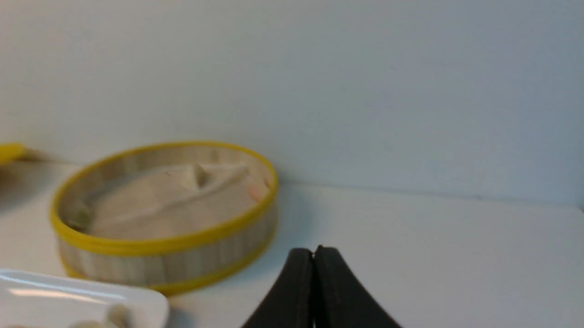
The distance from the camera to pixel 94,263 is 429 millimeters.
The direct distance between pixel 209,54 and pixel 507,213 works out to 466 millimeters.
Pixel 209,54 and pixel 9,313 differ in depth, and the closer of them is pixel 9,313.
